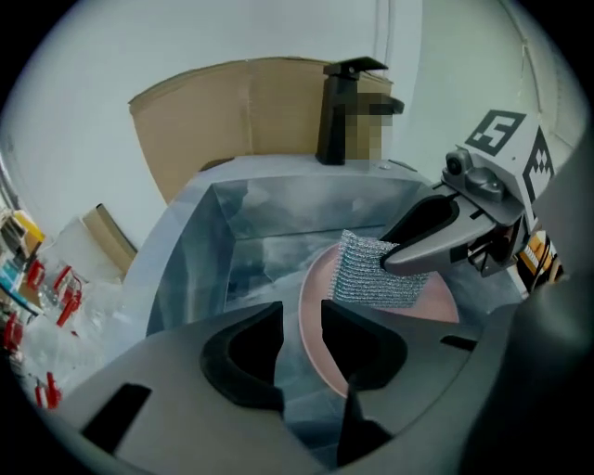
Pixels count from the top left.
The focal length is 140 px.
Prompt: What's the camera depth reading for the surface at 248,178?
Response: 183 millimetres

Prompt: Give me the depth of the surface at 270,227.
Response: 258 millimetres

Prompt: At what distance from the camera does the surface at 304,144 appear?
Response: 270 millimetres

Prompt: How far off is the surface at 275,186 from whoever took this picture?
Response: 199 millimetres

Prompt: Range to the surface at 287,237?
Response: 280 millimetres

